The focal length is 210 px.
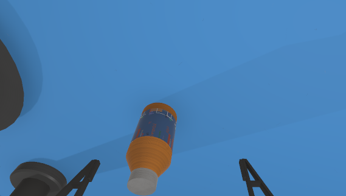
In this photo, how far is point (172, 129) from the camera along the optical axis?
0.277 meters

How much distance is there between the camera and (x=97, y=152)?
0.374 m

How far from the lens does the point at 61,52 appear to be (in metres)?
0.285

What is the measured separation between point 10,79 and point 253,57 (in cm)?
31.2

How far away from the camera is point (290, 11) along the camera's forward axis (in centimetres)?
22.8

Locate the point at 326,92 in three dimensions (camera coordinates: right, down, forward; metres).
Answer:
(0.213, -0.009, 0.269)

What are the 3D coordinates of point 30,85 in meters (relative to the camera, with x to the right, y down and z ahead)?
(-0.194, -0.016, 0.315)

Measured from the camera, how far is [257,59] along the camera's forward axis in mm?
258

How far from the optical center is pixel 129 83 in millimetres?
296

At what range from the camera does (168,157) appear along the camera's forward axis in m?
0.240

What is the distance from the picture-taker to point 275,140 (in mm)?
321

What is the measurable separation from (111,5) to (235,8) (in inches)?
5.33

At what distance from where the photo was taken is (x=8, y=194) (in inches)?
18.25

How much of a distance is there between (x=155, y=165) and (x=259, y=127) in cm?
17.9

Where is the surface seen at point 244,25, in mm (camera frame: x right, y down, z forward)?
(83, -83, 241)
